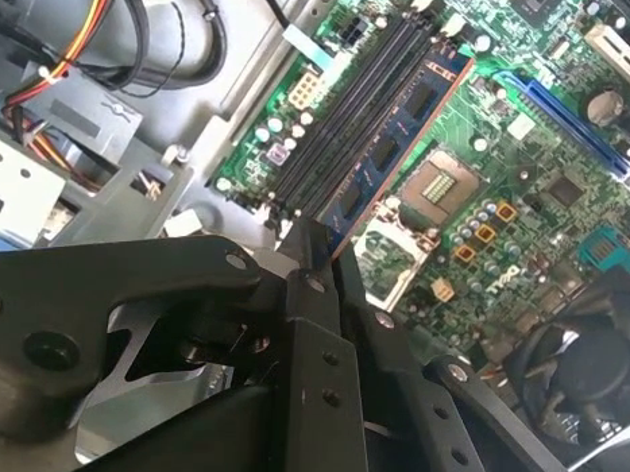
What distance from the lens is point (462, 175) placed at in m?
0.340

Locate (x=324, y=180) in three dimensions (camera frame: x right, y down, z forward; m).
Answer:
(0.006, -0.035, 0.335)

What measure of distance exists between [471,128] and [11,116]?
0.258m

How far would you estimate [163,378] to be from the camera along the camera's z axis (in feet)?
0.340

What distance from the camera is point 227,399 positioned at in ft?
0.265

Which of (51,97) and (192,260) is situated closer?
(192,260)

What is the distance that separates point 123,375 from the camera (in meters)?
0.092

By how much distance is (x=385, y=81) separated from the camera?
0.309m

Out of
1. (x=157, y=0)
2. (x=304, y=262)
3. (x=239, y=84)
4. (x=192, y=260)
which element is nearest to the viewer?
(x=192, y=260)

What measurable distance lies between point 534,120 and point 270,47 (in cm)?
16.3

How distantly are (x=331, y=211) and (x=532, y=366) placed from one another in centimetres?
22.1

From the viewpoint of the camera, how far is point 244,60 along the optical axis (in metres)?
0.322

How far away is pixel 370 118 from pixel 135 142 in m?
0.144

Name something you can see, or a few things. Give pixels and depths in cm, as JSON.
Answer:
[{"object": "ram", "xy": [402, 134], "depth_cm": 15.2}, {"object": "black fan", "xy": [605, 364], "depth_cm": 28.0}, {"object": "open processor socket", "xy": [443, 193], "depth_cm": 34.4}]

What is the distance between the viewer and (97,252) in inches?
3.51

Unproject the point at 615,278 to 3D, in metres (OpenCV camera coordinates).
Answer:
(0.171, 0.024, 0.305)

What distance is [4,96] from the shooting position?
0.909 feet

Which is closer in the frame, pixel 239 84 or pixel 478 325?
pixel 239 84
